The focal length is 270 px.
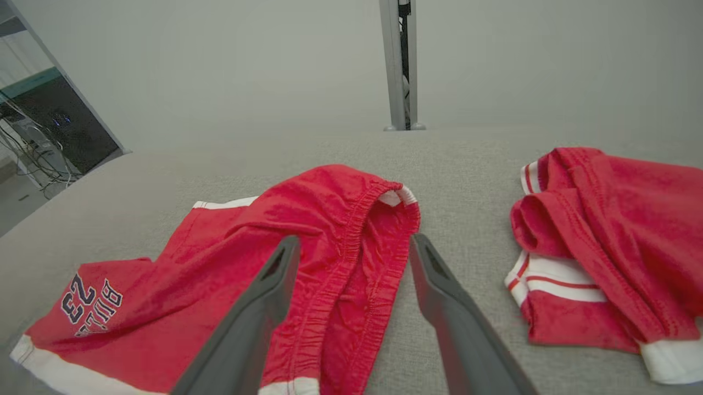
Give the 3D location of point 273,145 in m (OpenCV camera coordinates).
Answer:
(-0.126, -0.123, 0.446)

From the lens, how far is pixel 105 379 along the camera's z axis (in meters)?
0.197

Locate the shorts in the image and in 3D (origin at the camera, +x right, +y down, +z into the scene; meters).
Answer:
(191, 274), at (-0.120, 0.042, 0.204)

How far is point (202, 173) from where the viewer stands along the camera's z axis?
1.369ft

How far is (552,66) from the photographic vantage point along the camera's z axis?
20.88 inches

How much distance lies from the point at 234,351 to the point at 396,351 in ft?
0.463

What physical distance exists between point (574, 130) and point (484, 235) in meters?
0.249

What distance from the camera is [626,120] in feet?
1.809

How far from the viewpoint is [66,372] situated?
0.703ft

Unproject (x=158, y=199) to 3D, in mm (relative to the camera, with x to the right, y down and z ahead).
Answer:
(-275, -28, 384)

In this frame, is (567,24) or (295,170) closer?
(295,170)

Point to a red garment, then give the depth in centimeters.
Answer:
(621,219), 17.5 centimeters

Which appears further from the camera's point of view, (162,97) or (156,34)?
(162,97)

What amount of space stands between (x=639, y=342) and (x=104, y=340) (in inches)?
14.73

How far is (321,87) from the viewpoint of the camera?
0.670m

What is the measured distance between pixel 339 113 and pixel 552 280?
0.639 metres

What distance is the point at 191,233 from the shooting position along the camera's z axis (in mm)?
292

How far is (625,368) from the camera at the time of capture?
14.7 centimetres

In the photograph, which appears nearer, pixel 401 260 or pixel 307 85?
pixel 401 260
